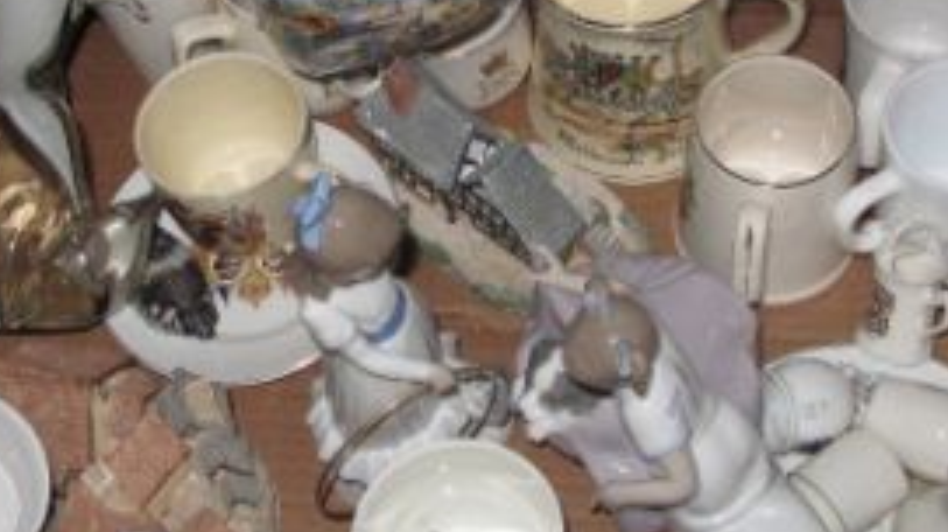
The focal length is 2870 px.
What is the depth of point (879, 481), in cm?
115.9
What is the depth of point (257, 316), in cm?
126.0
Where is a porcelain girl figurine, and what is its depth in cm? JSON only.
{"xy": [690, 463], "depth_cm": 109.0}
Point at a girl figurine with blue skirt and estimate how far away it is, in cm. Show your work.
Pixel: (372, 337)
Endpoints: (323, 173), (400, 449)
Size in pixels = √((400 − 323)² + (449 − 173)²) = 287 px
True size ≈ 11.4 cm
Depth = focal length × true size / size in pixels = 2870 × 11.4 / 287 = 114.0 cm
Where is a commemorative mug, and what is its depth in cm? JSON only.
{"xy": [638, 19], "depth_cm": 127.4}
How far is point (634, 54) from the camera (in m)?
1.212
